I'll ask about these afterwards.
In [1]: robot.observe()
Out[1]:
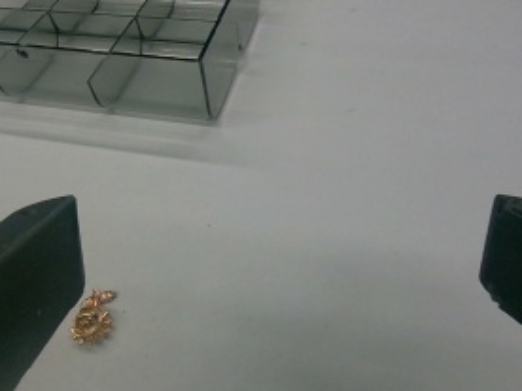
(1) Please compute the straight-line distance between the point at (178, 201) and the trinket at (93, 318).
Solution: ~6.0 centimeters.
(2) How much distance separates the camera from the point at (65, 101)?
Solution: ~21.6 centimeters.
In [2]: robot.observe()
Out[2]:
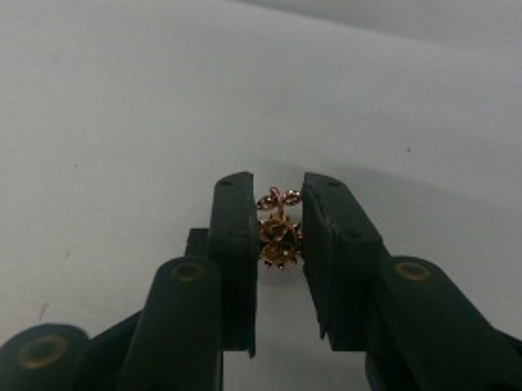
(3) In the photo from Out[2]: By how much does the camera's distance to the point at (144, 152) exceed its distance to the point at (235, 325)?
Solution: ~4.8 centimeters.
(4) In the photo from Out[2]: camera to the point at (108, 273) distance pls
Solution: ~12.4 centimeters.
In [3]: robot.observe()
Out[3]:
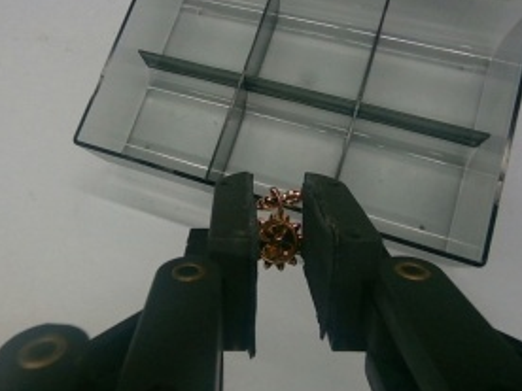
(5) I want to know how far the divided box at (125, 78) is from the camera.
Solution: ~20.6 centimeters.
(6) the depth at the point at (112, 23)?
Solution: ~24.6 centimeters.
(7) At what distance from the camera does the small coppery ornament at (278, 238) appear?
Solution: ~9.5 centimeters.
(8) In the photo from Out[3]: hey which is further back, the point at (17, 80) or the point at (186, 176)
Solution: The point at (17, 80).
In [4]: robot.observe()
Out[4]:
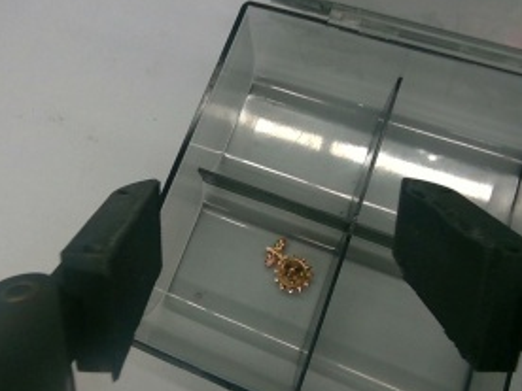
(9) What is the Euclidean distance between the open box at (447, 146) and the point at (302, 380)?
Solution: ~10.7 centimeters.
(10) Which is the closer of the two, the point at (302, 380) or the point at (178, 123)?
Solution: The point at (302, 380).
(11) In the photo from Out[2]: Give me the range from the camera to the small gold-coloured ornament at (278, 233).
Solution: ~9.7 centimeters.
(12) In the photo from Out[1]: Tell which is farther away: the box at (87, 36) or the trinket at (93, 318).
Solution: The box.
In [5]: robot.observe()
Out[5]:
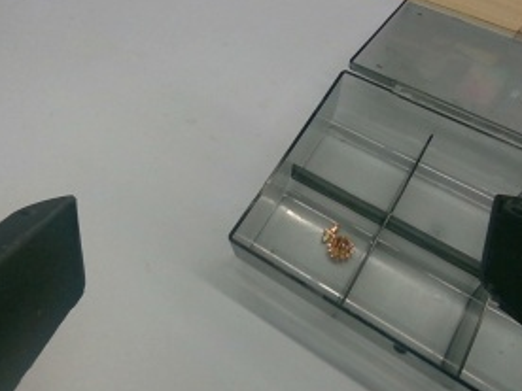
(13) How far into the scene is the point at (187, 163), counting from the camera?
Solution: ~26.6 centimeters.
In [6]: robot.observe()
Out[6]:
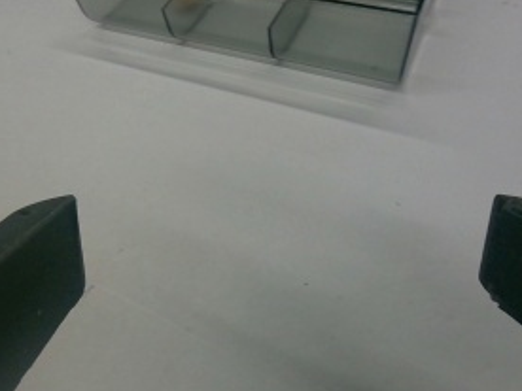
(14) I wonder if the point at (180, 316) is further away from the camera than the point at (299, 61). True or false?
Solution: False.
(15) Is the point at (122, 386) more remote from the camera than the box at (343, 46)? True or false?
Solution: False.
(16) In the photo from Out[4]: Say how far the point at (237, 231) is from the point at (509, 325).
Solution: ~10.9 centimeters.
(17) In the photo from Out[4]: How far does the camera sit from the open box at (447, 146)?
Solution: ~16.8 centimeters.
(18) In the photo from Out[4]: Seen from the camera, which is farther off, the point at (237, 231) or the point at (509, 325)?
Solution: The point at (237, 231).
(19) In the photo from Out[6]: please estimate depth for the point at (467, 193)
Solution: ~16.0 centimeters.
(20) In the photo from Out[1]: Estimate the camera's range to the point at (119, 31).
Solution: ~26.4 centimeters.
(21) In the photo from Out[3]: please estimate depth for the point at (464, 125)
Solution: ~20.9 centimeters.
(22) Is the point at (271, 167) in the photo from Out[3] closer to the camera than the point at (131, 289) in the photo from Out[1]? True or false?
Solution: False.
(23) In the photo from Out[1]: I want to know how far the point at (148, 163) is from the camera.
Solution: ~19.8 centimeters.
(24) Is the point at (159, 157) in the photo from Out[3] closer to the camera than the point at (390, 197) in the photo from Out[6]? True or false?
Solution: False.
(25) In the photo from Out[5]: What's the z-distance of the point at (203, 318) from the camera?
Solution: ~22.6 centimeters.
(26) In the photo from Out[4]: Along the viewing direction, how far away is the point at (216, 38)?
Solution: ~19.0 centimeters.
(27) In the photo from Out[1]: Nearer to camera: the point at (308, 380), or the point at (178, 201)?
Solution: The point at (308, 380).
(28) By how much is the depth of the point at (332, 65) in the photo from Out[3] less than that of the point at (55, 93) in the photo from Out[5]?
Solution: 7.1 centimeters.
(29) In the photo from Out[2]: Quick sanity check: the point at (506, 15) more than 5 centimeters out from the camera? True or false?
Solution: True.
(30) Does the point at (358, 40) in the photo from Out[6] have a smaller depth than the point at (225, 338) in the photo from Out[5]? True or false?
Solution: True.
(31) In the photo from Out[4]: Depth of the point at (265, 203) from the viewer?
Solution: ~16.6 centimeters.
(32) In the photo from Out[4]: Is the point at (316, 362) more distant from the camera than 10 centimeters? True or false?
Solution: True.
